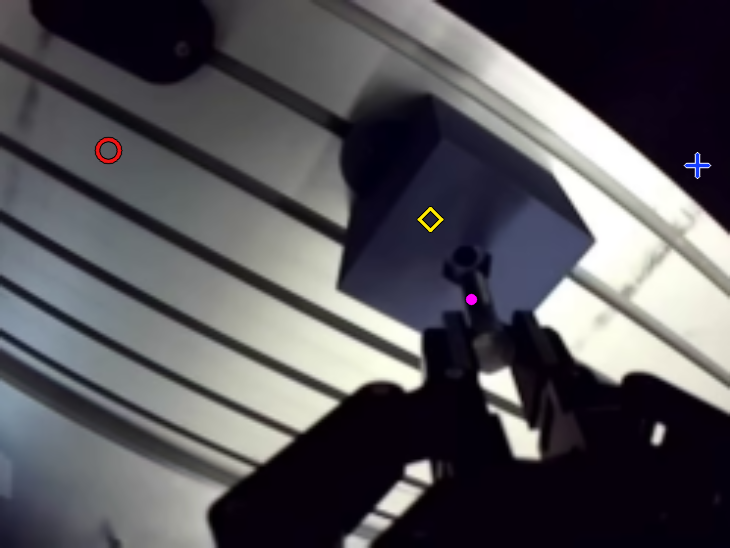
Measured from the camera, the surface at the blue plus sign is 10.1 inches away.
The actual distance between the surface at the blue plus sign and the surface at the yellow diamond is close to 6.5 inches.
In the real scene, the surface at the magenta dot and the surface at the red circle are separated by 8.1 inches, point to point.
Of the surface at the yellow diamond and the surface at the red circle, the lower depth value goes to the surface at the yellow diamond.
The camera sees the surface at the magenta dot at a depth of 7.0 inches.
